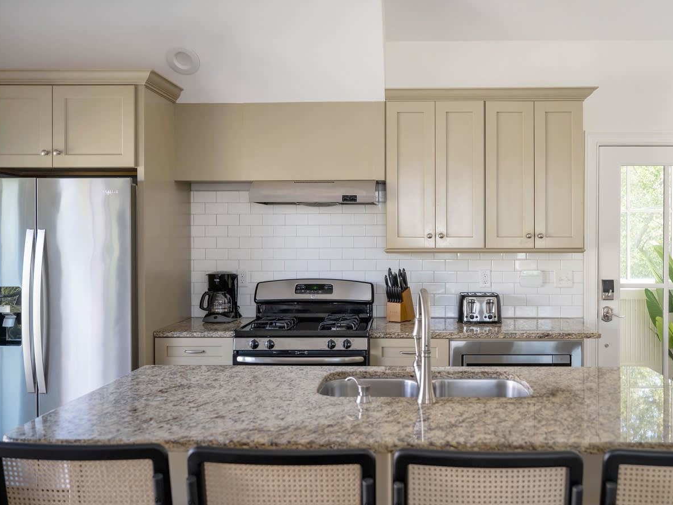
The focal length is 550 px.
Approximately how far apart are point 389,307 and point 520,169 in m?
1.22

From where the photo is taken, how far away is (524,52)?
3.61 meters

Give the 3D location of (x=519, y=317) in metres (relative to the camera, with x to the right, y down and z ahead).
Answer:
(1.27, 0.45, 3.70)

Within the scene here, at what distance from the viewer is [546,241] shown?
132 inches

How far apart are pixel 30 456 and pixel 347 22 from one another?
261 cm

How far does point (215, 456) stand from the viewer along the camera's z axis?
123cm

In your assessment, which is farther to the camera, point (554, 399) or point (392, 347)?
point (392, 347)

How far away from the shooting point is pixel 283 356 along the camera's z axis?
10.4 ft

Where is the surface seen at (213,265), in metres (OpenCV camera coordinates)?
(-0.86, 0.09, 3.93)

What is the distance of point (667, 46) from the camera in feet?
11.5

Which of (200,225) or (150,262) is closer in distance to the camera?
(150,262)

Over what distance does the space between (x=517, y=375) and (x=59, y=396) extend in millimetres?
2470

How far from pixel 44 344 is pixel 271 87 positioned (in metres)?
1.96

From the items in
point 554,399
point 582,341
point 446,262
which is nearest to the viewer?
point 554,399

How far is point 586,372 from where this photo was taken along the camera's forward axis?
2.05 m

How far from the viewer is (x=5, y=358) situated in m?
3.13

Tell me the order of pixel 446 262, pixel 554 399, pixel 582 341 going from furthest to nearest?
1. pixel 446 262
2. pixel 582 341
3. pixel 554 399

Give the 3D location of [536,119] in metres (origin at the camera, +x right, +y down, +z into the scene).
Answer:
(1.26, -0.84, 3.34)

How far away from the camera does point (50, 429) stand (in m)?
1.52

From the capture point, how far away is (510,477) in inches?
46.4

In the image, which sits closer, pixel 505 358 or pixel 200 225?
pixel 505 358

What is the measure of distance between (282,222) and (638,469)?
3.00 meters

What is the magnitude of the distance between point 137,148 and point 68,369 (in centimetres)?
128
